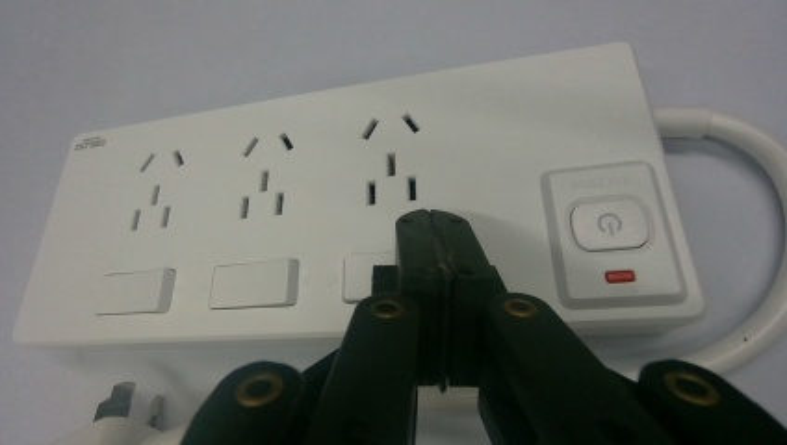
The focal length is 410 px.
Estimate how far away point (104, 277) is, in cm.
13.6
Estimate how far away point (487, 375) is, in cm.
7.5
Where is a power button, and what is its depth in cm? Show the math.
Position in the image: (611, 227)
Endpoints: (608, 201), (611, 249)
Size in pixels = √((611 - 608)² + (249 - 201)²) = 48 px
Actual size ≈ 1.3 cm
Depth = focal length × actual size / size in pixels = 410 × 1.3 / 48 = 11.1 cm
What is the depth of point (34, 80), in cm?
22.8
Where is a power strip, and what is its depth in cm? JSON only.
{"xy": [227, 208], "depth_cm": 13.5}
